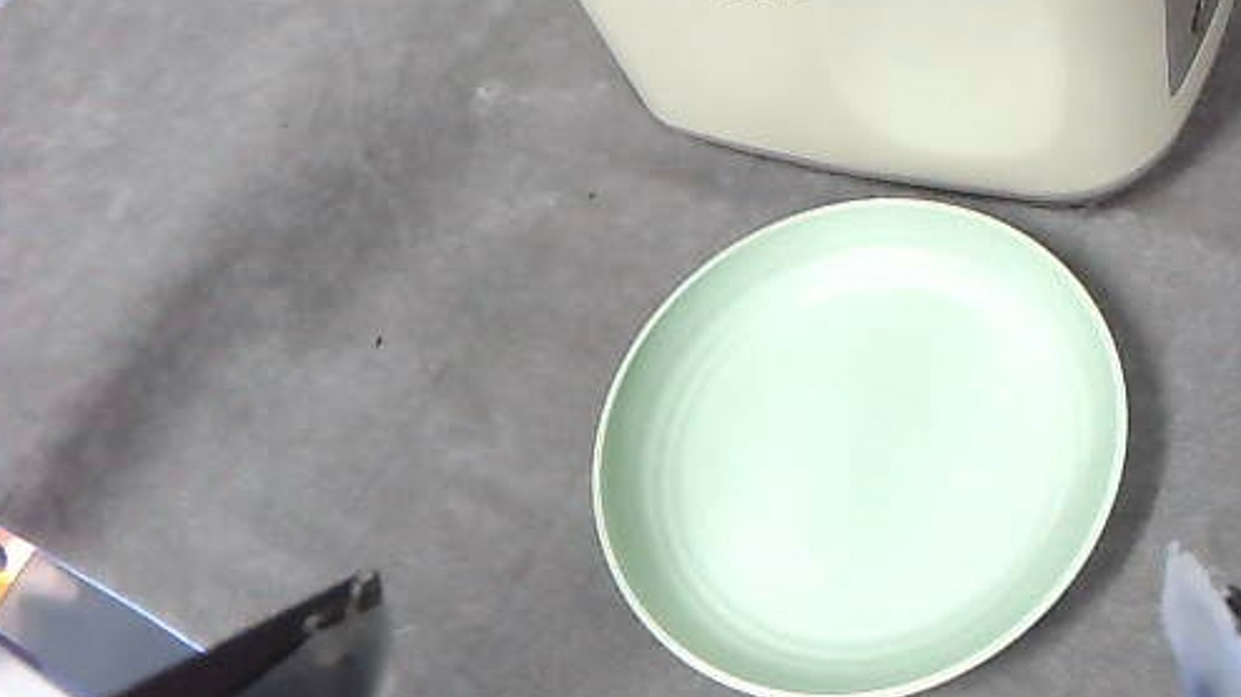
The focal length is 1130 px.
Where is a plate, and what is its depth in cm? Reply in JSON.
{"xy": [858, 445], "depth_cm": 42.4}
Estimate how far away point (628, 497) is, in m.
0.429
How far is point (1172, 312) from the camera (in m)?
0.414
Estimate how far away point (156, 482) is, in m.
0.531
